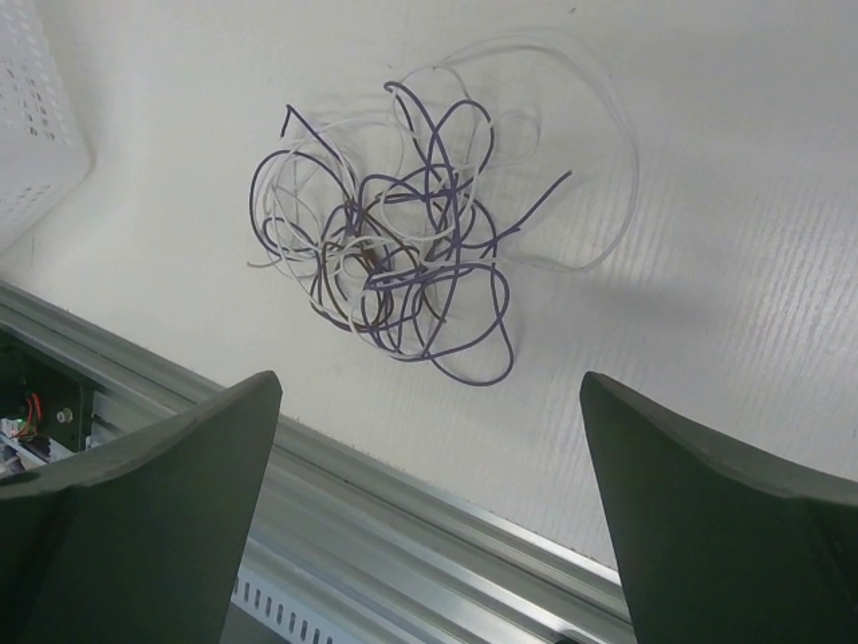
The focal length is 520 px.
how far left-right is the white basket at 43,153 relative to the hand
0.267 m left
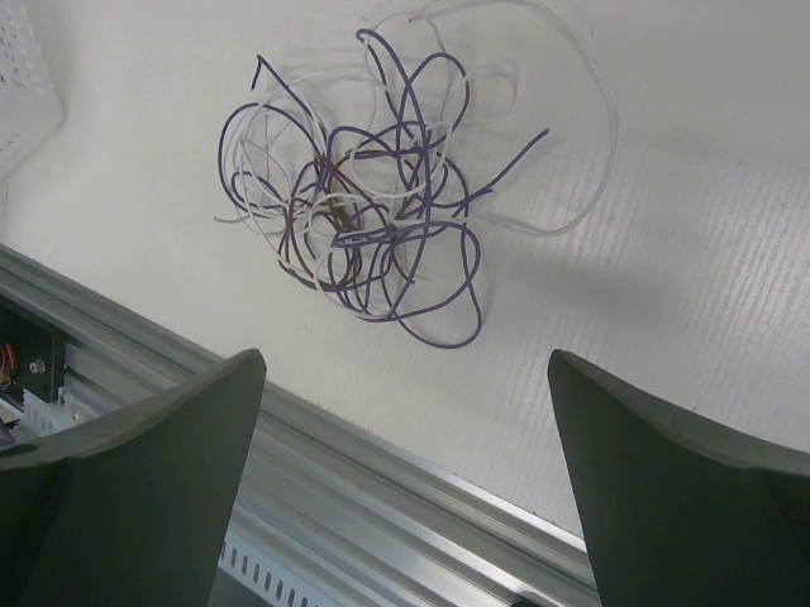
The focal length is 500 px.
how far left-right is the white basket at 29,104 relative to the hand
0.270 m left
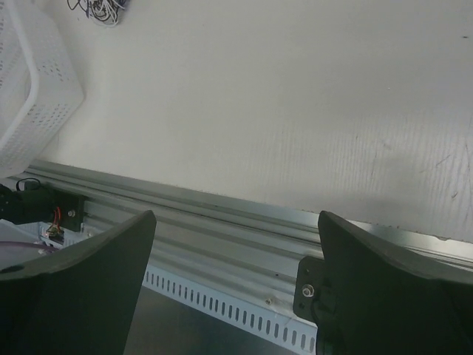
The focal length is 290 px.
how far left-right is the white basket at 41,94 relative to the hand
0.300 m left
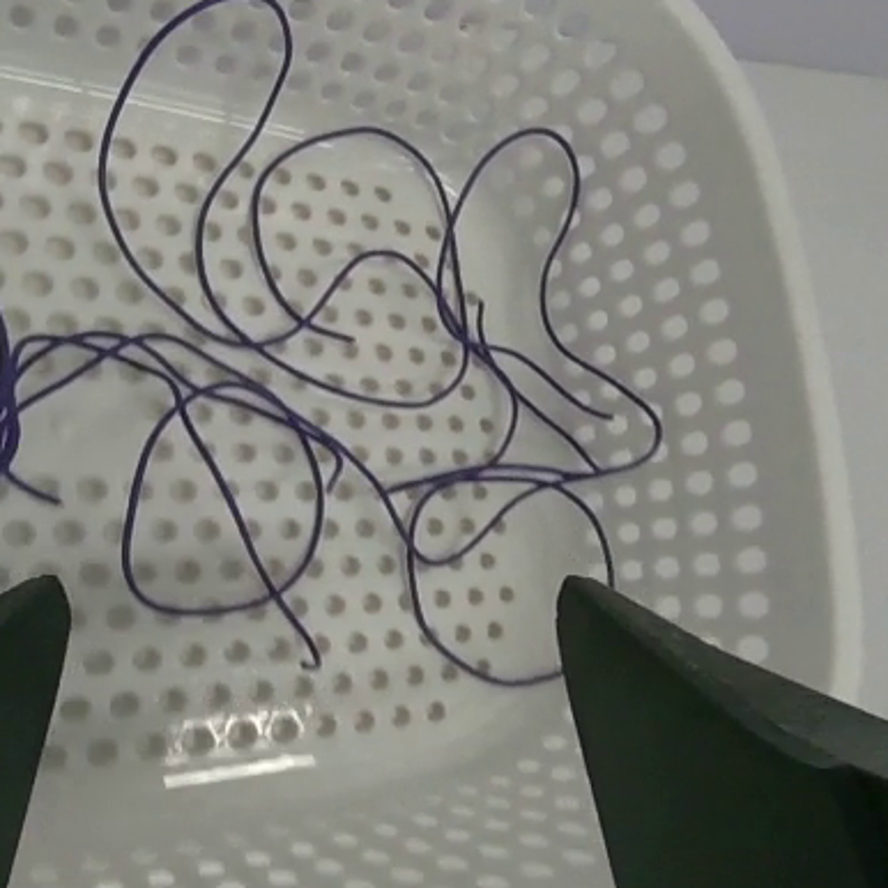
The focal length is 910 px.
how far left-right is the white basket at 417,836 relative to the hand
0.025 m right
